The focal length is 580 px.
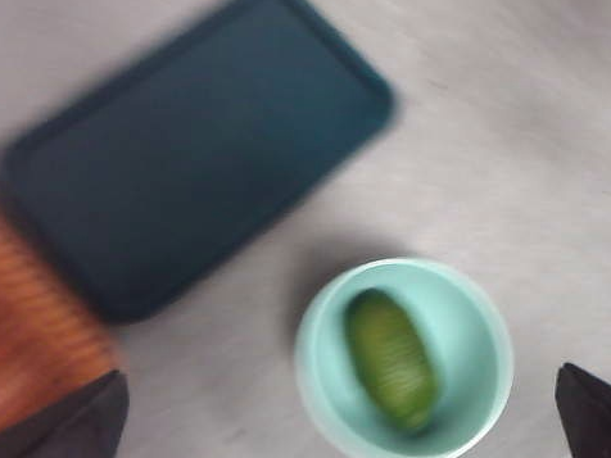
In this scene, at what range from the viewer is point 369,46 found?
46.6cm

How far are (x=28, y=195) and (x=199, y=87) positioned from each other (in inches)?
5.62

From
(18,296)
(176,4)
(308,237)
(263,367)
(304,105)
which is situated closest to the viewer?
(18,296)

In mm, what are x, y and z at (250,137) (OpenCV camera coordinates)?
(-40, -68, 437)

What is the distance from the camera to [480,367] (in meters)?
0.351

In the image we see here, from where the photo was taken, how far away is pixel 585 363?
15.26 inches

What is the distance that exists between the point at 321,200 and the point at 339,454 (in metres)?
0.175

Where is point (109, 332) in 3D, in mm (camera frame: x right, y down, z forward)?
(-128, 69, 393)

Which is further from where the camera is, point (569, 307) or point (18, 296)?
point (569, 307)

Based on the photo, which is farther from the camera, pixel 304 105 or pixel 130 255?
pixel 304 105

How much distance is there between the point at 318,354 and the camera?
360 mm

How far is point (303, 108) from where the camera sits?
1.461ft

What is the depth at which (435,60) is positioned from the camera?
46.2cm

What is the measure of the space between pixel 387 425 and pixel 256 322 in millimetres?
110

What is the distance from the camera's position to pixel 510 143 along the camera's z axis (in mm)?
439

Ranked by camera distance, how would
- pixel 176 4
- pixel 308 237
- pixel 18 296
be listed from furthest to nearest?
pixel 176 4
pixel 308 237
pixel 18 296

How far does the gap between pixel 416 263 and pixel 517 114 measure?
0.569 feet

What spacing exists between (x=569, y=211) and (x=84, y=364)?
0.341 metres

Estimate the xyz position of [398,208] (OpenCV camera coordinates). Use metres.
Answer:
(0.068, -0.015, 0.423)

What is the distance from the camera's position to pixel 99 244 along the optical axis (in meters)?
0.410

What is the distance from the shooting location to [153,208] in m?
0.419

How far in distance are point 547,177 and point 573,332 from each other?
0.117 metres

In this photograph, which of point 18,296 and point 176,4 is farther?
point 176,4
